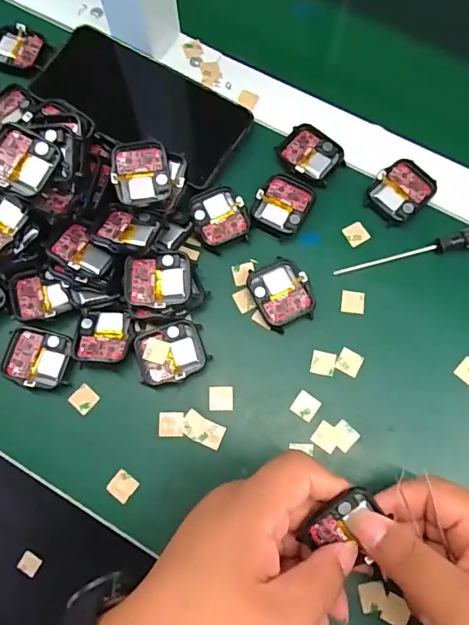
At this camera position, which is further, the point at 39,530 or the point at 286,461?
the point at 39,530

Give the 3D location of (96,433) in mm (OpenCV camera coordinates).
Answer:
(-90, 79, 305)

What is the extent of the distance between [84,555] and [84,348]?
183 millimetres

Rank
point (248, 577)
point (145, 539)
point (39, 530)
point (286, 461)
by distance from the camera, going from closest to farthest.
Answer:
point (248, 577), point (286, 461), point (145, 539), point (39, 530)

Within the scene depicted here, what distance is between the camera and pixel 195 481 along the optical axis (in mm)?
294

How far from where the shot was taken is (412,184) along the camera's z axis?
1.110 feet

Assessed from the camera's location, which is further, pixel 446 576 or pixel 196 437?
pixel 196 437

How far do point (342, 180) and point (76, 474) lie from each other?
27.3 centimetres

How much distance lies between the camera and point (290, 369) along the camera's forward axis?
313mm

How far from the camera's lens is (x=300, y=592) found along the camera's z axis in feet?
0.719

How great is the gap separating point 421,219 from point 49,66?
30.7 cm

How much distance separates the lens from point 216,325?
1.063 feet

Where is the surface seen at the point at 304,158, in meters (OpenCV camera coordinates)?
(0.052, -0.113, 0.346)

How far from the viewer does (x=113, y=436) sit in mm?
304

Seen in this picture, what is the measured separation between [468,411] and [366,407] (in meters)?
0.066

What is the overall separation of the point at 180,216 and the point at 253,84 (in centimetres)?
13.8

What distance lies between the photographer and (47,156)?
0.281 meters

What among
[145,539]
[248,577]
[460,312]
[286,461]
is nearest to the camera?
[248,577]

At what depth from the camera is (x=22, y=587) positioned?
38.4cm

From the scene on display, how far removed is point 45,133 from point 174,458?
217 millimetres

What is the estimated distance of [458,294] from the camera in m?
0.322

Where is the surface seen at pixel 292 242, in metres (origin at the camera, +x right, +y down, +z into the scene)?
(0.042, -0.050, 0.334)

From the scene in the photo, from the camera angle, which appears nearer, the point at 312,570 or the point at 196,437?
the point at 312,570
